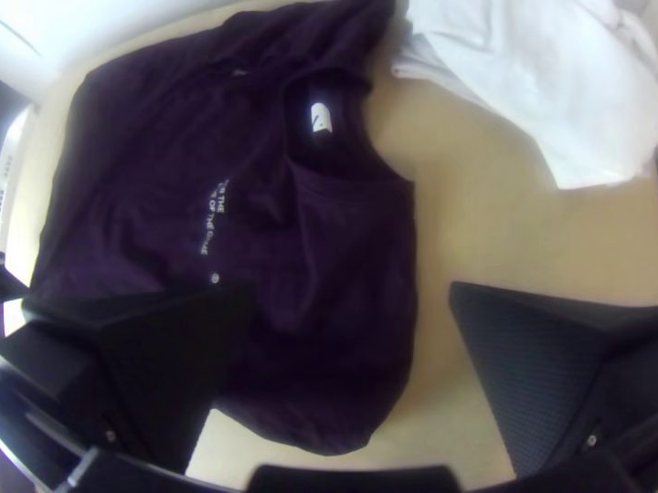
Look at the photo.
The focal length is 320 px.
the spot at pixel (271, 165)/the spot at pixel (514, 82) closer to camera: spot at pixel (514, 82)
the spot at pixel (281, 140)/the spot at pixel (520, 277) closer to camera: spot at pixel (520, 277)
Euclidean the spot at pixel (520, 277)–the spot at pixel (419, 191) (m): 0.120
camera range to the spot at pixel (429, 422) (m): 0.237
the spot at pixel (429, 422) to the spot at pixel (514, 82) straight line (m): 0.304
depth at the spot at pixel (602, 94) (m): 0.161
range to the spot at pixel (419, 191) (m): 0.264
